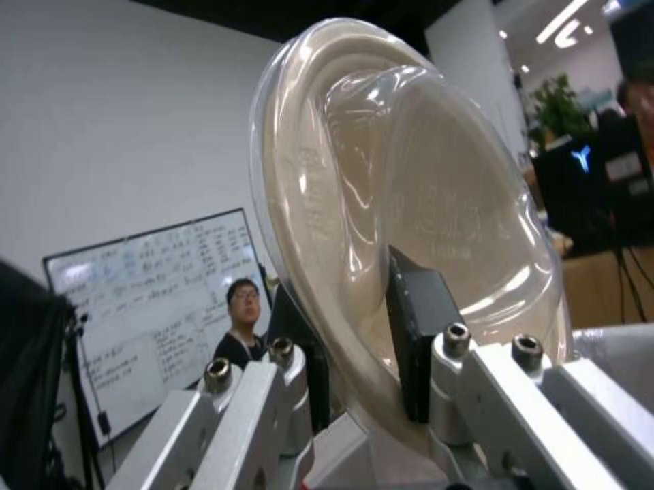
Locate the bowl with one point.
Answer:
[381,205]

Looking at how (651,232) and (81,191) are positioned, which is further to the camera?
(81,191)

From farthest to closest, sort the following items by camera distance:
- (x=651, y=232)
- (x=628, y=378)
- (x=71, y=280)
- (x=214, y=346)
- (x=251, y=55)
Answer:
(x=251, y=55), (x=214, y=346), (x=71, y=280), (x=651, y=232), (x=628, y=378)

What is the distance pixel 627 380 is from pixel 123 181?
104.12 inches

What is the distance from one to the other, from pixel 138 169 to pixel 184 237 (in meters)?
0.483

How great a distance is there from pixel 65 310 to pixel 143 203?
1.526 m

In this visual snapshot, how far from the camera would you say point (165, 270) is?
7.602ft

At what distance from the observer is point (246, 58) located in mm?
3343

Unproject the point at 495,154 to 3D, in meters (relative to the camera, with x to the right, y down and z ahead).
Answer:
(0.092, -0.039, 0.179)

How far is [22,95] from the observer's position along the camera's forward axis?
78.17 inches

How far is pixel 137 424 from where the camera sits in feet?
6.578

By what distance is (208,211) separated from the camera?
2691 mm

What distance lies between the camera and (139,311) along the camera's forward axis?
2.140 meters

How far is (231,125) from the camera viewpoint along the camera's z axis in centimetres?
303.6

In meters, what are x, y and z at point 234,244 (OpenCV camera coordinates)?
(-0.767, -0.023, 2.771)

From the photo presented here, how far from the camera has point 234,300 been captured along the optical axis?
6.356 ft

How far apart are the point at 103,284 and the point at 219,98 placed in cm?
159.1

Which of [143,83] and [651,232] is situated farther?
[143,83]
